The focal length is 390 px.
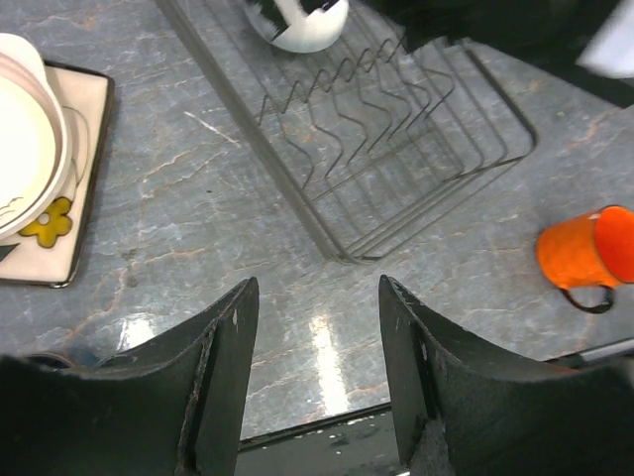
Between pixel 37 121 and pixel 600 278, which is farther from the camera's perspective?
pixel 600 278

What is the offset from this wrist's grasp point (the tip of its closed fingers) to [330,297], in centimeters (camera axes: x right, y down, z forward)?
(1.0, 4.3, 25.8)

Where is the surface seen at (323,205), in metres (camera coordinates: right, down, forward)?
(0.001, -0.037, 0.429)

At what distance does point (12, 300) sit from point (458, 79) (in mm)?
559

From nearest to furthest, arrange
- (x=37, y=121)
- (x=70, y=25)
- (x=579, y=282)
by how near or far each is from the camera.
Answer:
(x=37, y=121)
(x=70, y=25)
(x=579, y=282)

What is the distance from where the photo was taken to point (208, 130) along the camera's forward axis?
41.1 cm

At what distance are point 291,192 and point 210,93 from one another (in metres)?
0.141

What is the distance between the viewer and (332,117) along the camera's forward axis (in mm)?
456

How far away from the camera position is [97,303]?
34.7 cm

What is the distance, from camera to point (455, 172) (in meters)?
0.487

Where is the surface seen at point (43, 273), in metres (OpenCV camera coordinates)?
(-0.239, 0.029, 0.329)

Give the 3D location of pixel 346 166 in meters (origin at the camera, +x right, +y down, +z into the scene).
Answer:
(0.027, -0.084, 0.446)

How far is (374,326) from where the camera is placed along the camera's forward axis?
0.413 m

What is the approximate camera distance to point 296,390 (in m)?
0.377

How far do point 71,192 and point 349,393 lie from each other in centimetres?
32.3

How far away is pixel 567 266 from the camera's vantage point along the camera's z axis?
0.446m

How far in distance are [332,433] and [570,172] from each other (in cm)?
47.2

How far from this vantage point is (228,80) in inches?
16.88

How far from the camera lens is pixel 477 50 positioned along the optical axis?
0.544m

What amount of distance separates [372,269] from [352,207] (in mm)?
72

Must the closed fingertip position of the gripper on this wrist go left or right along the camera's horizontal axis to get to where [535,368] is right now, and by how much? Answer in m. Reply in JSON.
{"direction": "right", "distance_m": 0.039}

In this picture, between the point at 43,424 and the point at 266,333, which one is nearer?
the point at 43,424

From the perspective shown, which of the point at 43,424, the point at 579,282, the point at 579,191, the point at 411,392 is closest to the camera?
the point at 43,424

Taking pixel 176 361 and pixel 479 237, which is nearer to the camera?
pixel 176 361

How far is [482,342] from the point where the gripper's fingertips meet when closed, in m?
0.073

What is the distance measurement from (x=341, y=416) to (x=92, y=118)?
14.80 inches

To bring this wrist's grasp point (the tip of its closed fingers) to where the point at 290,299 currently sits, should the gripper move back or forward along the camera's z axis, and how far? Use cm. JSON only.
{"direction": "forward", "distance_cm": 24.6}
